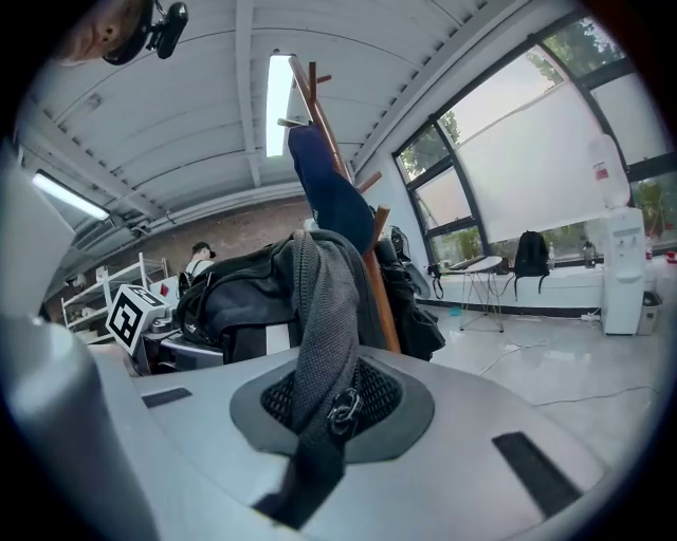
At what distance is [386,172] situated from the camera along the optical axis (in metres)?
2.279

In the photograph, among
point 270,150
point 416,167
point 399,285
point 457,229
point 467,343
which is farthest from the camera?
point 416,167

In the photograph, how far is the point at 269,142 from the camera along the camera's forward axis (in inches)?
53.46

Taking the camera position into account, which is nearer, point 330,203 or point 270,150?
point 330,203

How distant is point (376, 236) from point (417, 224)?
2.435 metres

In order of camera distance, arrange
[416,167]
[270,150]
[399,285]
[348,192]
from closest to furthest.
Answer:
1. [348,192]
2. [399,285]
3. [270,150]
4. [416,167]

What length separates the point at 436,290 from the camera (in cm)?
203.3

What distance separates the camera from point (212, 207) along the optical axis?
1.999m

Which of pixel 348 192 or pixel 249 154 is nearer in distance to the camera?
pixel 348 192

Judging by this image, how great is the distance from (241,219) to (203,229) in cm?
68.9

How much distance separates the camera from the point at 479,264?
115.6 cm

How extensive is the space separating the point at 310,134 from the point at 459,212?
2242 millimetres

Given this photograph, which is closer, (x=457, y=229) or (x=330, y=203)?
(x=330, y=203)

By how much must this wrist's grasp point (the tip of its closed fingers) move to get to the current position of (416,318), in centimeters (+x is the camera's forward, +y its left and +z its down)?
(14.4, -13.7, 3.5)

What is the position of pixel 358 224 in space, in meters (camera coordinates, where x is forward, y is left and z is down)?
(0.224, -0.026, -0.061)

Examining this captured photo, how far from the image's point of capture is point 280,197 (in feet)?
8.508

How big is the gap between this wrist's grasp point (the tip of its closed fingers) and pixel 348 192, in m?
0.188

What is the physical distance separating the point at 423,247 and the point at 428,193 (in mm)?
815

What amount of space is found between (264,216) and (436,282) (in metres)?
2.906

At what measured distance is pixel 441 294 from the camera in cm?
196.1

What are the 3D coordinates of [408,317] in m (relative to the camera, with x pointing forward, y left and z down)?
(0.259, -0.120, 0.088)

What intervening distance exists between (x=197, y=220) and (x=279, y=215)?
1.473m

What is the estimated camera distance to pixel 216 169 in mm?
1716

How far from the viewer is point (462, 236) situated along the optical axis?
1769 millimetres

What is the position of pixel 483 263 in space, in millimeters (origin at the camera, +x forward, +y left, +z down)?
(1135, -1281, -31)

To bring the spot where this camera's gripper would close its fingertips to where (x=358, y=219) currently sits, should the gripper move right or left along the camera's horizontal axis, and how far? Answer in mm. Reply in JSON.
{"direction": "right", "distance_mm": 33}

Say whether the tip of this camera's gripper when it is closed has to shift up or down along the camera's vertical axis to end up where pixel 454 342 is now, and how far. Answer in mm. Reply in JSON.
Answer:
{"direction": "down", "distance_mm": 650}
